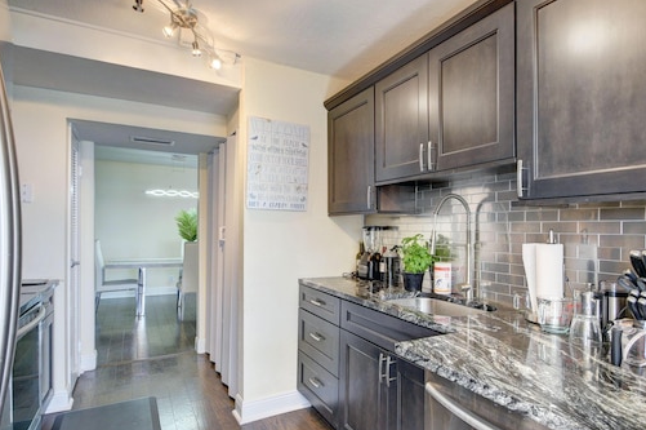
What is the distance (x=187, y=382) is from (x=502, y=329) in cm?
269

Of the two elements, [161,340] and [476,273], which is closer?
[476,273]

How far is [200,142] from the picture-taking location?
3.43 metres

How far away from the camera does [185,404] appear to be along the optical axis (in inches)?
109

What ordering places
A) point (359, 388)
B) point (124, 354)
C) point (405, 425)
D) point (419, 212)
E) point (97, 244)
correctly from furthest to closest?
point (97, 244) → point (124, 354) → point (419, 212) → point (359, 388) → point (405, 425)

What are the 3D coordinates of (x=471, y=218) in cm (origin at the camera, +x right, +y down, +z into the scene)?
(86, 2, 211)

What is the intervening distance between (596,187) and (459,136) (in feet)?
2.20

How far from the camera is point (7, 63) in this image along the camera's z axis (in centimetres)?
118

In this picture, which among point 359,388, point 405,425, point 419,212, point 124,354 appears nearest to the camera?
point 405,425

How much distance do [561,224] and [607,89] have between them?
0.67 metres

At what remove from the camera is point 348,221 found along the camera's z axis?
9.79 feet

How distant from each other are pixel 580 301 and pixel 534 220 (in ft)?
1.76

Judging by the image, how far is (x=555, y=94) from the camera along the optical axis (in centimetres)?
130

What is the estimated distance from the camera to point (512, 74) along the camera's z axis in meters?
1.45

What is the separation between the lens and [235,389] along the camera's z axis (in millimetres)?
2742

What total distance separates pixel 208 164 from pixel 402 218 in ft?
7.15

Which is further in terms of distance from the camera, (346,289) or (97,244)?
(97,244)

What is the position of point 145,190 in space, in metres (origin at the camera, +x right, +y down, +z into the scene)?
(-3.13, -0.43, 6.89)

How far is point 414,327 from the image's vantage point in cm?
162

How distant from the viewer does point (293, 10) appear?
207 cm

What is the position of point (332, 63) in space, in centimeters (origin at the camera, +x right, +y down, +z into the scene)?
(7, -108, 270)

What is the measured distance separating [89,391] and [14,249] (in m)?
2.91

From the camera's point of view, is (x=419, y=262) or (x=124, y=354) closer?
(x=419, y=262)
